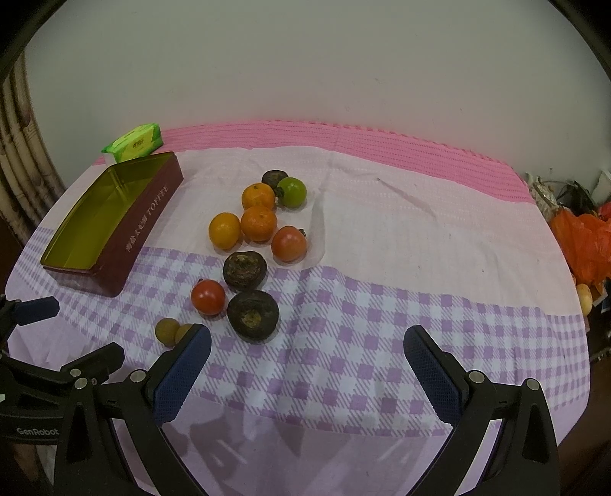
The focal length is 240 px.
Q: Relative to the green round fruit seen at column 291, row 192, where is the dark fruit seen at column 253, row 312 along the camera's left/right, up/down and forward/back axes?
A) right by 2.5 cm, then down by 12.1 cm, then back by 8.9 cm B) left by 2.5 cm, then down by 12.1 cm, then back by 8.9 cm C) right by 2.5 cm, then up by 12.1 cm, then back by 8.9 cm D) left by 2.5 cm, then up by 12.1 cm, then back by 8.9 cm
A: B
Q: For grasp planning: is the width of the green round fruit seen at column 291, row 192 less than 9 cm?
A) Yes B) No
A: A
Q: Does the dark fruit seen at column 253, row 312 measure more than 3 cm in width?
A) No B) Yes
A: B
